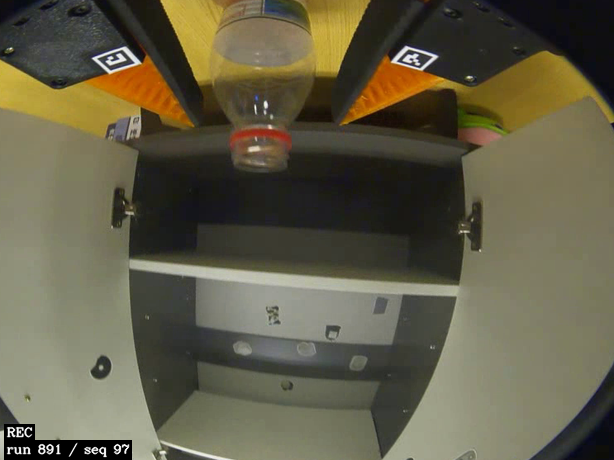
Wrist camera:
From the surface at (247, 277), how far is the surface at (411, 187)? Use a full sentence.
The distance of the surface at (247, 277) from the surface at (411, 187) is about 0.402 metres.
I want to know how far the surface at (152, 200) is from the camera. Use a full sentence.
From where the picture was taken, the surface at (152, 200) is about 0.385 metres away.
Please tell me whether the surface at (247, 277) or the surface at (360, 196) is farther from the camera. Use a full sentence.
When the surface at (247, 277) and the surface at (360, 196) are compared by camera distance, the farther is the surface at (360, 196).
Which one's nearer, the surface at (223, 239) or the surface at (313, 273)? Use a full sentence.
From the camera's viewpoint, the closer of the surface at (223, 239) and the surface at (313, 273) is the surface at (313, 273).
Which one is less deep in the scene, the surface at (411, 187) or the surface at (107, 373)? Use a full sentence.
In this photo, of the surface at (411, 187) and the surface at (107, 373), the one closer to the camera is the surface at (107, 373).
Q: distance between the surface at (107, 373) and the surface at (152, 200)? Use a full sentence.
From the surface at (107, 373) to the surface at (152, 200) it is 0.325 metres.
